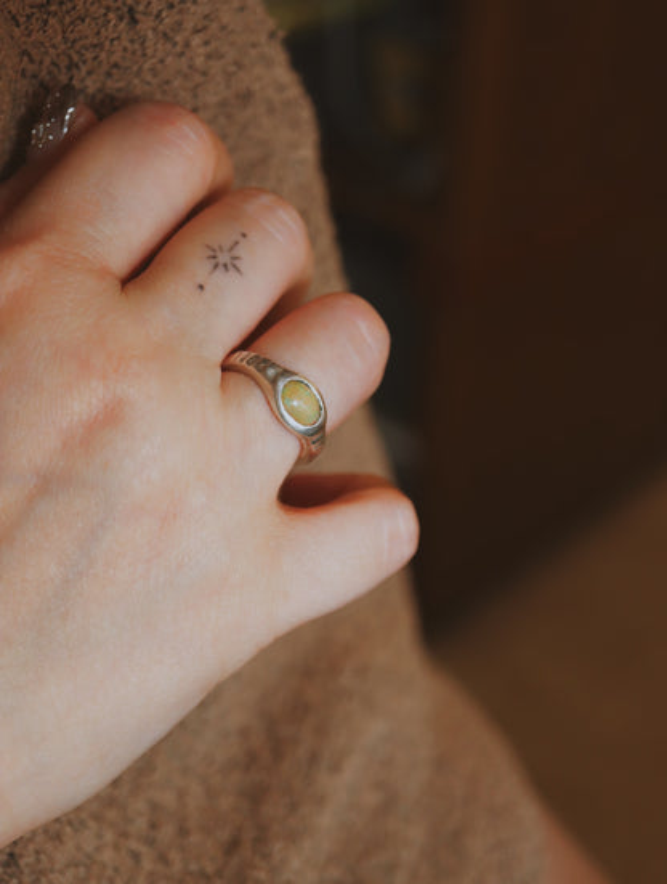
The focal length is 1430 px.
- Estimate the physical length of the silver ring from the picture. In cm, please.
- 1.9 centimetres
- What's the depth to the silver ring?
1) 104.5 centimetres
2) 48.2 centimetres
3) 226.5 centimetres
4) 22.2 centimetres
- 4)
